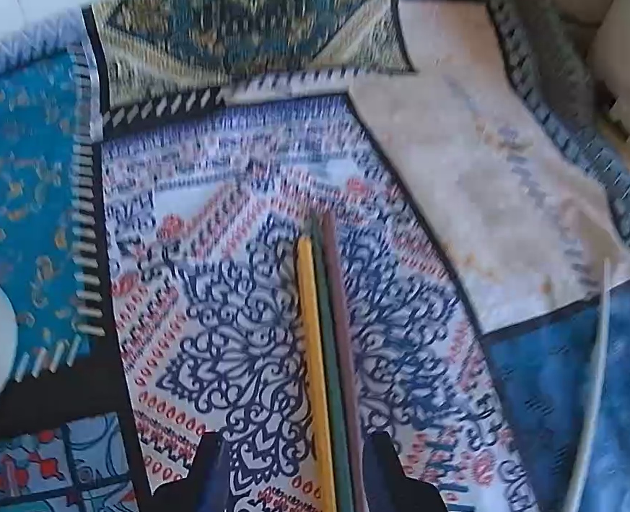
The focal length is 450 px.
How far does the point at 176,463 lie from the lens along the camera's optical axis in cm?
16.0

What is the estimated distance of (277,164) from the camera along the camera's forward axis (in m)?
0.253

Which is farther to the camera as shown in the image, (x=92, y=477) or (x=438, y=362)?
(x=438, y=362)

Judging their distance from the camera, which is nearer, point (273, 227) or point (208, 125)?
point (273, 227)

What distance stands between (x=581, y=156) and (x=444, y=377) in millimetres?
247

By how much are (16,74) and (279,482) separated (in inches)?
12.90

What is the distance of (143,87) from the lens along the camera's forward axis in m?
0.288

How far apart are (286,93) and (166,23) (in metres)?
0.108

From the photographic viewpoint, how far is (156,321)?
19.3cm

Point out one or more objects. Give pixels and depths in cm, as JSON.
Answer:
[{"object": "patterned cloth", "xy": [225, 317], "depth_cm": 19.9}]

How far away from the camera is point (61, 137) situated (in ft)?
0.835

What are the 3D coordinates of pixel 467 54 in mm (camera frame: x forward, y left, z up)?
(346, -132, 181)

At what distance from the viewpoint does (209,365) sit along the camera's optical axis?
0.186 m

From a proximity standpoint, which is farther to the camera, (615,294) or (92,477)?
(615,294)

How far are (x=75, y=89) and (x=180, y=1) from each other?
0.330 ft

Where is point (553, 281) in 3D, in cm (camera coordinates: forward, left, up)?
(23.4, -14.0, -1.0)

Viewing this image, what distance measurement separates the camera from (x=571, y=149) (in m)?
0.316

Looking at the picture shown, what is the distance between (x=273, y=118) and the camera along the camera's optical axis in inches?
10.88
